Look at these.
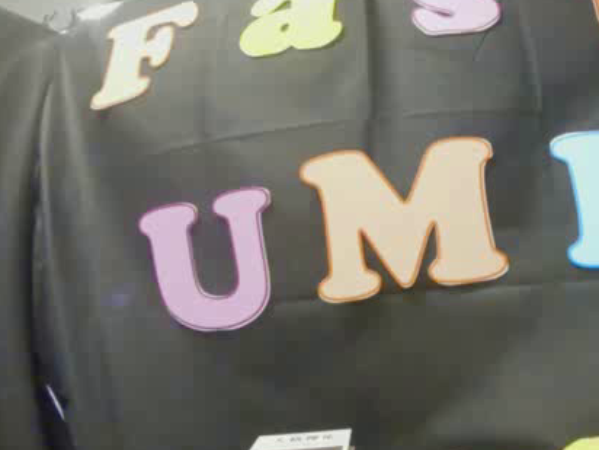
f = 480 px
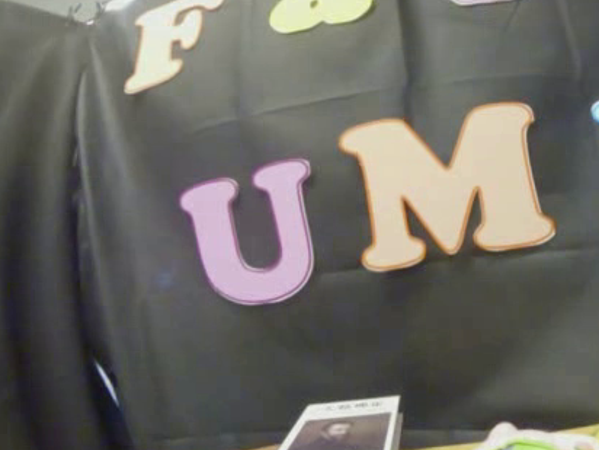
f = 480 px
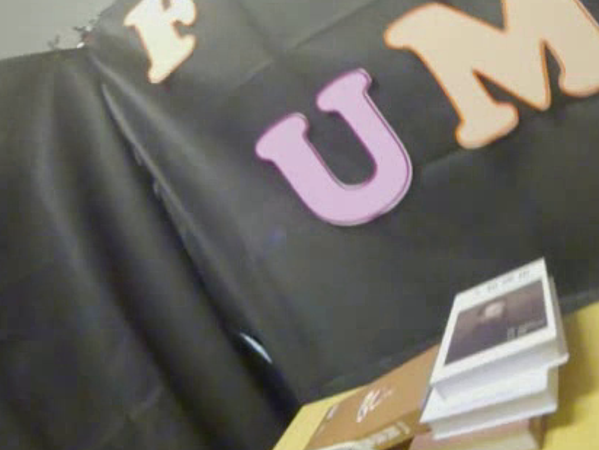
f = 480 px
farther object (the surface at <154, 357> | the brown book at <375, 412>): the surface at <154, 357>
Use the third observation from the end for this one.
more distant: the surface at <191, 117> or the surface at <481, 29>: the surface at <191, 117>
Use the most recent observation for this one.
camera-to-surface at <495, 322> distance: 58.6 centimetres
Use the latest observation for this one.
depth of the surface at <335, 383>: 109.1 centimetres
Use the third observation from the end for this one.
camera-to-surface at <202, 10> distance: 110.4 centimetres
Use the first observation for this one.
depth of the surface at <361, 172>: 91.3 centimetres
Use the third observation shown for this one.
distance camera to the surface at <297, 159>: 102.0 centimetres
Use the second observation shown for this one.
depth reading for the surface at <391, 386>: 89.3 centimetres
